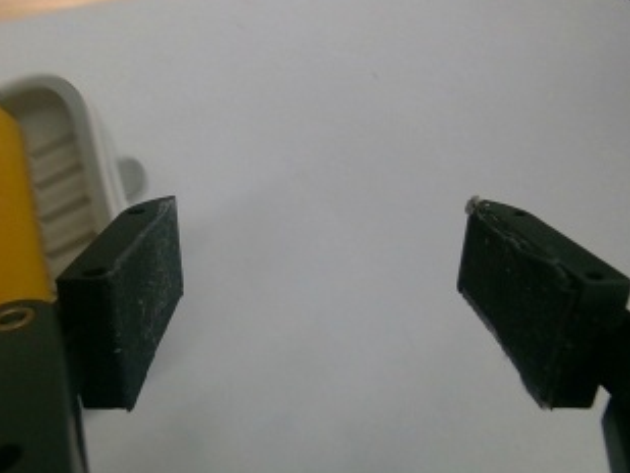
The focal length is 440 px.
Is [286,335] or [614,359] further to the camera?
[286,335]

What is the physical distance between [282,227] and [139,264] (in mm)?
160

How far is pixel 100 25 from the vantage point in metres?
0.276

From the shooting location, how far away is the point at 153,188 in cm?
23.2

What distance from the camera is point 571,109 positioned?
0.367 metres

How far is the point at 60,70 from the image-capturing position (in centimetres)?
25.1

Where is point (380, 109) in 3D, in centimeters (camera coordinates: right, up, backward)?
(4.5, 8.8, -30.9)

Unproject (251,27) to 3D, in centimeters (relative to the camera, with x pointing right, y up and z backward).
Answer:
(-4.5, 14.9, -31.4)

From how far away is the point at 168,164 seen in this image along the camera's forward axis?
0.242 meters

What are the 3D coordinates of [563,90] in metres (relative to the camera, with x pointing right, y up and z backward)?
(0.206, 0.121, -0.376)

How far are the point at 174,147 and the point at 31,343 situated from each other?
0.199 meters

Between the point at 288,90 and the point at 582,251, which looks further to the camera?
the point at 288,90

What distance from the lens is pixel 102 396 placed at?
0.249 feet

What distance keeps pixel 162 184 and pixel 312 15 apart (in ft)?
0.638

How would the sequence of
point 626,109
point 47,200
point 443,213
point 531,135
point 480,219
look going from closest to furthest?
point 480,219
point 47,200
point 443,213
point 531,135
point 626,109

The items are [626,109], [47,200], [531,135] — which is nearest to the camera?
[47,200]

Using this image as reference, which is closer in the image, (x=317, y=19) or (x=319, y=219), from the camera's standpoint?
(x=319, y=219)

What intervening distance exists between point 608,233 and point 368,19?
0.781ft

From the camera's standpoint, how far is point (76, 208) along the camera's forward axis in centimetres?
17.8

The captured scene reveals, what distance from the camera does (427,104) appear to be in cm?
32.3

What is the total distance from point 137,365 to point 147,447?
11.9 cm

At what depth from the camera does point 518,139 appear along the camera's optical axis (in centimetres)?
33.0

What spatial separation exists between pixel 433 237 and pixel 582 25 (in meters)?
0.321
